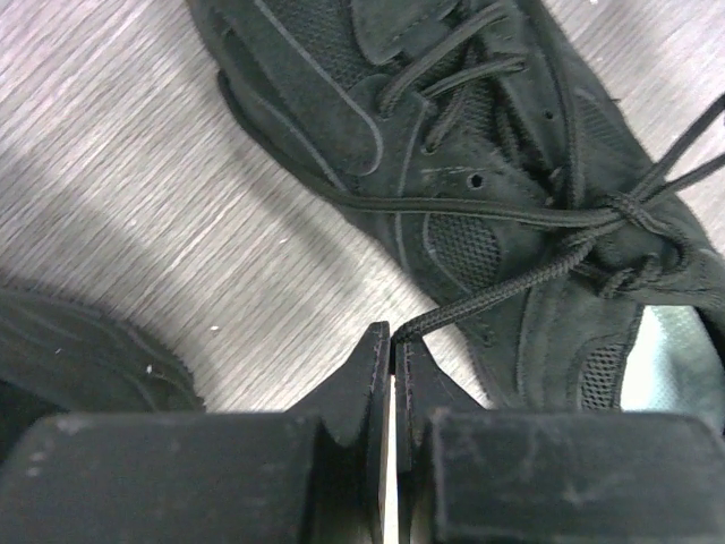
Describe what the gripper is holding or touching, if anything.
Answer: The gripper is pinching the end of a dark shoelace between its tips.
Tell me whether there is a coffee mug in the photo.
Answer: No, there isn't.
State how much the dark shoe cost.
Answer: The photo doesn't show what the shoe cost, so I can't tell.
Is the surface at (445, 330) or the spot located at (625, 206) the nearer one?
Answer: the spot located at (625, 206)
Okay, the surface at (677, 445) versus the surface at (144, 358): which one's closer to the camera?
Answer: the surface at (677, 445)
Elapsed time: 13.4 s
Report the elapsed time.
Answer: 13.4 s
